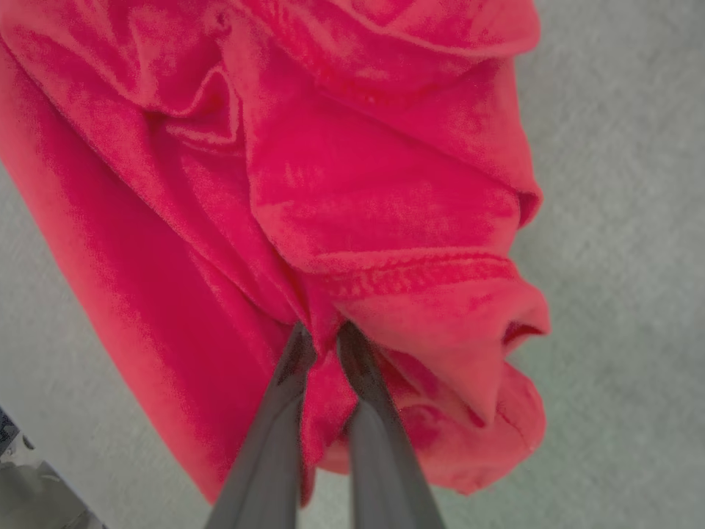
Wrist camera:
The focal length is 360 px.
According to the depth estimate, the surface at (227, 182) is 114mm from the camera.
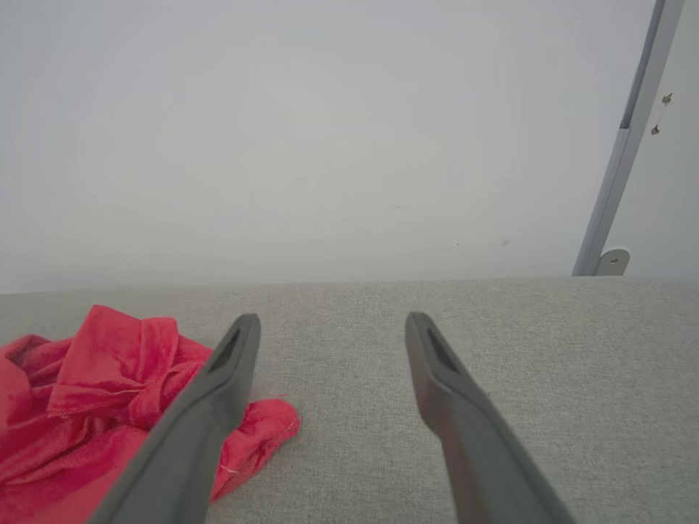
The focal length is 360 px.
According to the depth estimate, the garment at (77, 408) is 211mm from the camera.
